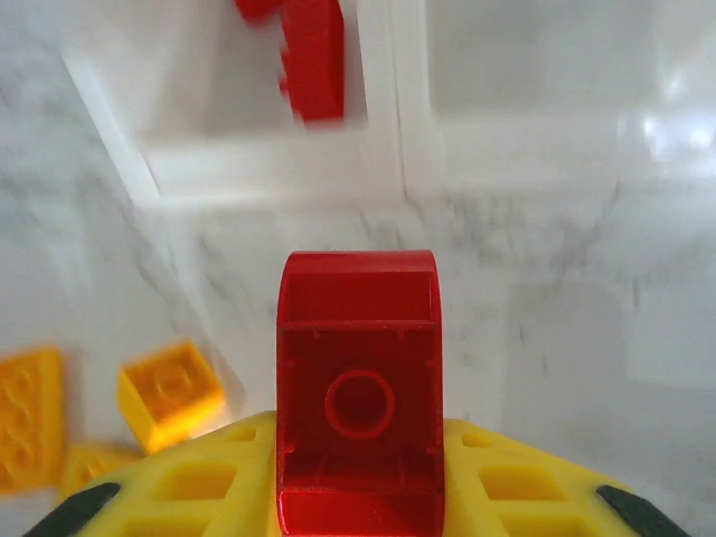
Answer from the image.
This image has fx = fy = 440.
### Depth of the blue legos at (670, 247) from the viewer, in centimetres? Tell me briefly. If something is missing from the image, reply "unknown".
unknown

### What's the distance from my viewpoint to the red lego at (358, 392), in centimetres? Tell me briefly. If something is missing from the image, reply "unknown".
Measured from the camera, the red lego at (358, 392) is 8.5 cm away.

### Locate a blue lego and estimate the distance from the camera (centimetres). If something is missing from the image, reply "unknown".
unknown

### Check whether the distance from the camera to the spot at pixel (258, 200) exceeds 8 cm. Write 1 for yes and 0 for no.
1

